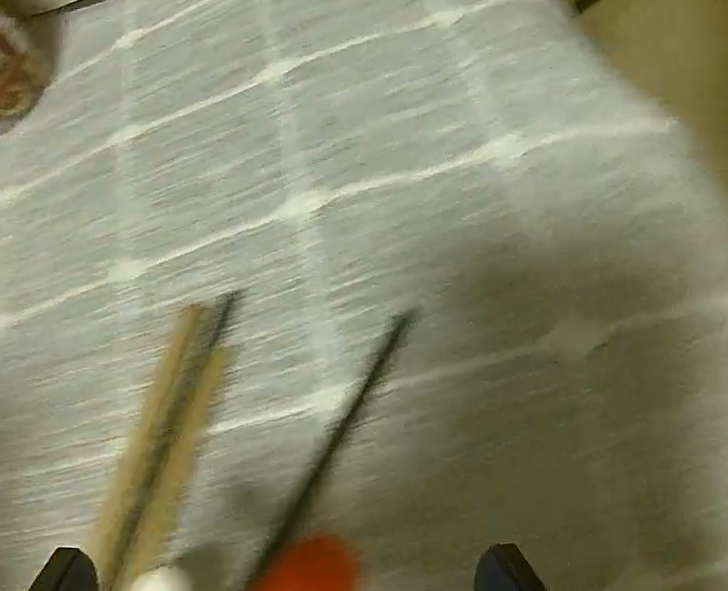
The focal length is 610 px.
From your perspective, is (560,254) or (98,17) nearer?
(560,254)

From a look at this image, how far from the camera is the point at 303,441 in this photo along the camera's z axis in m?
0.17

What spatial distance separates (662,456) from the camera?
0.14 metres

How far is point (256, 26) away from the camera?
0.25m

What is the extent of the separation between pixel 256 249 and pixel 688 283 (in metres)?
0.14

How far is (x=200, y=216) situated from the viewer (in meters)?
0.22

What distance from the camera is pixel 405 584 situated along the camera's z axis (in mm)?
147

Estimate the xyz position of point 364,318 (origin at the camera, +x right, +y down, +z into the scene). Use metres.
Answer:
(0.000, 0.007, 0.183)

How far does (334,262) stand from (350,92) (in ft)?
0.24

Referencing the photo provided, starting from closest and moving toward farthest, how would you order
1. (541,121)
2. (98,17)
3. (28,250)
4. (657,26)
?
(541,121) → (28,250) → (98,17) → (657,26)

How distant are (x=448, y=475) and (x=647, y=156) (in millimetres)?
122

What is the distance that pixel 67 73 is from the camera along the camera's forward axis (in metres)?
0.28

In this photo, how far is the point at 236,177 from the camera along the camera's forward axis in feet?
0.72

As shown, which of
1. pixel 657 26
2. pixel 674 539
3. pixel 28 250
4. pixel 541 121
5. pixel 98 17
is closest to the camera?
pixel 674 539

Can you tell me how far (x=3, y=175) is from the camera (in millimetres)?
266

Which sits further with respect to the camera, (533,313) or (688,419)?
(533,313)

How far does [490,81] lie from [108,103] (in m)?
0.17

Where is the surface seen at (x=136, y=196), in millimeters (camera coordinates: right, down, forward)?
(-90, -42, 231)

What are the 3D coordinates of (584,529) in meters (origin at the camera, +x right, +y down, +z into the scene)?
(0.059, 0.058, 0.141)

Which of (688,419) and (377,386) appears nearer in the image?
(688,419)

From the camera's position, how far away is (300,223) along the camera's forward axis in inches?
8.01

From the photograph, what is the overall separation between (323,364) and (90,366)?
9.0cm
